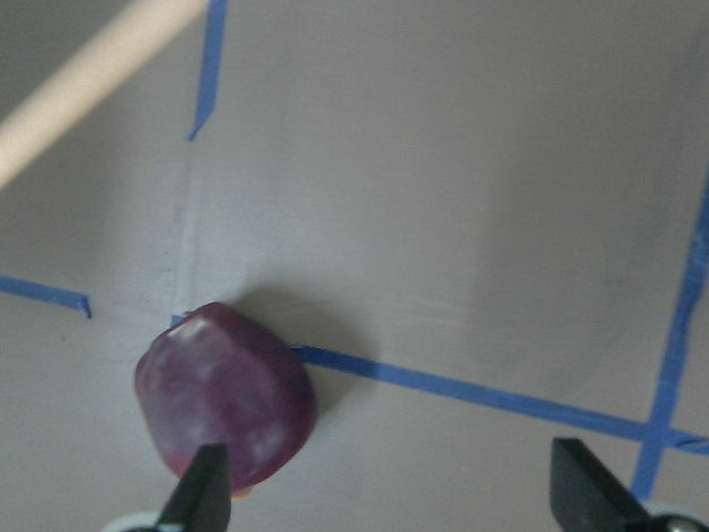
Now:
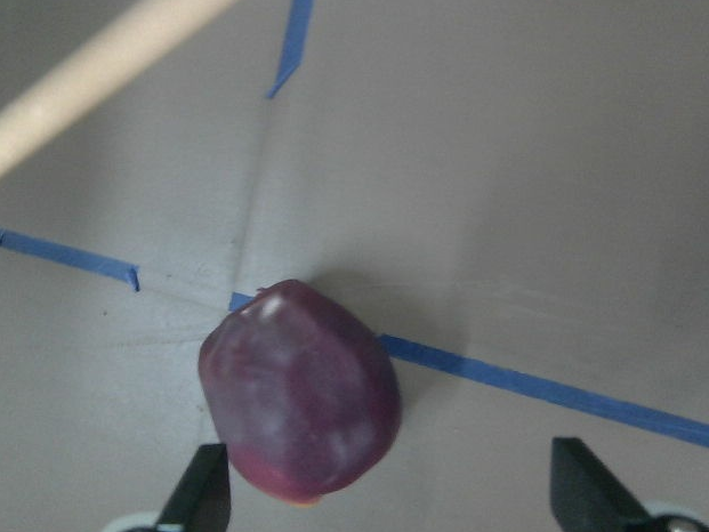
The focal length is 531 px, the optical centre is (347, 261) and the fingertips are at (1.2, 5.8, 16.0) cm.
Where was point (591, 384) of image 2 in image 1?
[488, 380]
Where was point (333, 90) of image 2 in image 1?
[246, 131]
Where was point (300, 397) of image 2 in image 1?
[218, 405]
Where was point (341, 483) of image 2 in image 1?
[262, 476]
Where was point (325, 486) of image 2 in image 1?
[249, 480]
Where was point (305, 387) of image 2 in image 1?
[222, 396]
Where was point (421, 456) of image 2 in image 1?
[349, 449]
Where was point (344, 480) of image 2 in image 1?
[263, 473]
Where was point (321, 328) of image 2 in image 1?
[236, 344]
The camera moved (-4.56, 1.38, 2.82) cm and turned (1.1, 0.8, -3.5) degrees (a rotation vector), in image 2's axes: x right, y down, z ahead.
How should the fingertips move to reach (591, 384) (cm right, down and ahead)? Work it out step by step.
Match in image 1: (488, 380)
Lens distortion: small
Corrected for the turn = (488, 380) rotated by (-1.1, -0.8, 3.5) degrees = (473, 398)
Parallax in x = 473 - 591 = -118 px
Pixels from centre = 473 - 347 = 126 px
Depth = (focal length * move right - pixels from centre * move ahead) / parallax = (531 * (-4.56) - 126 * 2.82) / (-118) = (-2421.36 - 355.32) / (-118) = -2776.68 / (-118) = 23.5 cm
Right of the camera = (x - centre x) * depth / focal length = (591 - 347) * 23.5 / 531 = 10.8 cm
Down from the camera = (y - centre y) * depth / focal length = (384 - 261) * 23.5 / 531 = 5.4 cm
Offset = (right, down, depth) - fingertips = (10.8, 5.4, 23.5) - (1.2, 5.8, 16.0) = (9.6, -0.4, 7.5) cm
Would closing now pinch that exact spot? no
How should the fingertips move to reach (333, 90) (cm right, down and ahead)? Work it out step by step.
Match in image 1: (246, 131)
Lens distortion: small
Corrected for the turn = (246, 131) rotated by (-1.1, -0.8, 3.5) degrees = (247, 135)
Parallax in x = 247 - 333 = -86 px
Pixels from centre = 247 - 347 = -100 px
Depth = (focal length * move right - pixels from centre * move ahead) / parallax = (531 * (-4.56) - (-100) * 2.82) / (-86) = (-2421.36 - (-282)) / (-86) = -2139.36 / (-86) = 24.9 cm
Right of the camera = (x - centre x) * depth / focal length = (333 - 347) * 24.9 / 531 = -0.7 cm
Down from the camera = (y - centre y) * depth / focal length = (90 - 261) * 24.9 / 531 = -8.0 cm
Offset = (right, down, depth) - fingertips = (-0.7, -8.0, 24.9) - (1.2, 5.8, 16.0) = (-1.9, -13.8, 8.9) cm
Would closing now pinch that exact spot? no
